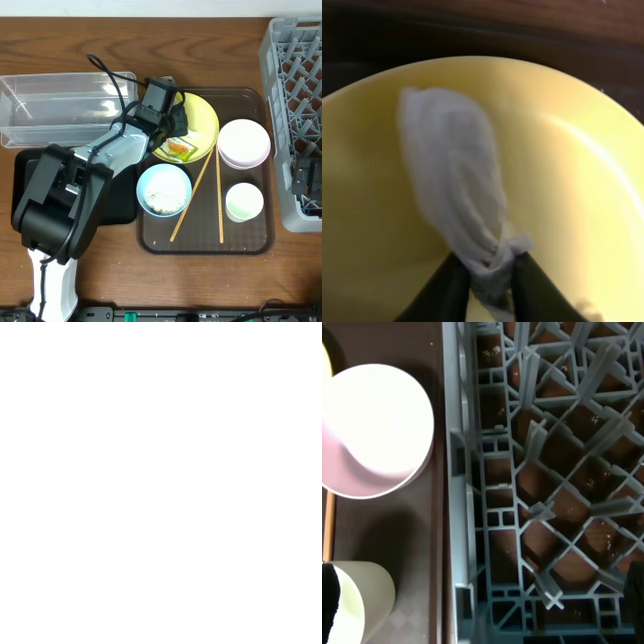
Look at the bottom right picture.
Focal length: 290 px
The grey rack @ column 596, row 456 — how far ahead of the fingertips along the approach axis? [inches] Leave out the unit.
6.6

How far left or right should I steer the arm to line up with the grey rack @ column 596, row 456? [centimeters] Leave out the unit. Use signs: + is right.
10.4

